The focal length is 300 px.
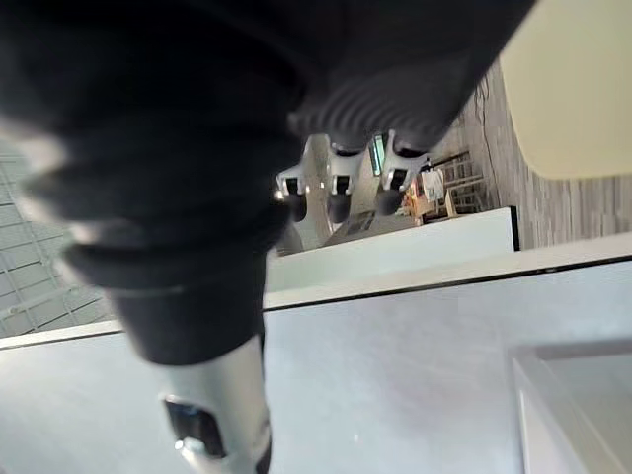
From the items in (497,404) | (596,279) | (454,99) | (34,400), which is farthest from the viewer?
(34,400)

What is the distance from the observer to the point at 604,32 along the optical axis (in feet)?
1.12

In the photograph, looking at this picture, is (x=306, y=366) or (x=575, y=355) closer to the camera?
(x=575, y=355)

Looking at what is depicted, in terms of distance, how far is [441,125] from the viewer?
8.9cm

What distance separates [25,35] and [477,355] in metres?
0.64

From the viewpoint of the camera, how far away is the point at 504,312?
0.49 meters

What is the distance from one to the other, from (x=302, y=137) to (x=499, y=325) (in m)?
0.56

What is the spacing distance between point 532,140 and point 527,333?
30.5 centimetres

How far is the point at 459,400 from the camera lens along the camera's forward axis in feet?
1.87

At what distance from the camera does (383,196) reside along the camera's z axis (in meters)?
0.18

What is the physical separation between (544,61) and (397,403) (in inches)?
24.42

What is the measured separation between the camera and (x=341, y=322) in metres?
0.59

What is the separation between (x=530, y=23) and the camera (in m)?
0.39

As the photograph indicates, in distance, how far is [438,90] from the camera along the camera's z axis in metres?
0.07

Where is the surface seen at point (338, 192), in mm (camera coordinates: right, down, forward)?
(18, -32, 171)

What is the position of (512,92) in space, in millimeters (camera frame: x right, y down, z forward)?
(290, -221, 419)

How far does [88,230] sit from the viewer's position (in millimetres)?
50

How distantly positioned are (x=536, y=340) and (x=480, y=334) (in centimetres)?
7.9

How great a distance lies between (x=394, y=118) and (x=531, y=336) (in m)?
0.56

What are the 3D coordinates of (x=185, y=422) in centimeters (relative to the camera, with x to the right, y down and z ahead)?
(-2.6, 3.7, 6.3)

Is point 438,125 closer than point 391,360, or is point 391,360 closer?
point 438,125

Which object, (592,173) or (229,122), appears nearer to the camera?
(229,122)

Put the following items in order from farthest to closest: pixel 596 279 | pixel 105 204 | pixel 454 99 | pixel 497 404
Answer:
pixel 497 404
pixel 596 279
pixel 454 99
pixel 105 204
